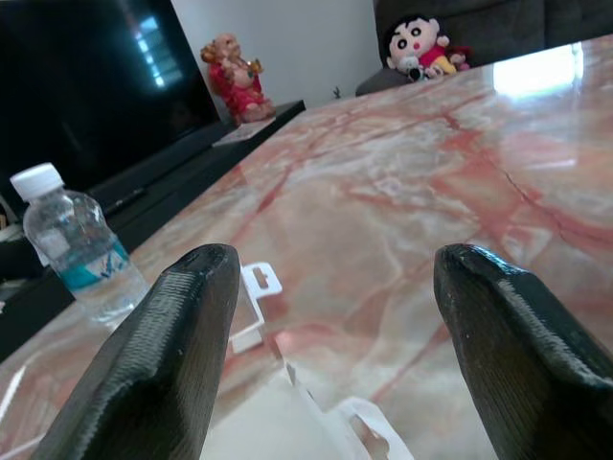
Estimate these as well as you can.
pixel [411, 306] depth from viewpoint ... 236 millimeters
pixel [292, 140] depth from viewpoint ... 687 millimeters
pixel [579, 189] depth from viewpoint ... 287 millimeters
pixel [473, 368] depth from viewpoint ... 81 millimeters
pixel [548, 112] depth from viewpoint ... 435 millimeters
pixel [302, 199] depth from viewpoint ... 439 millimeters
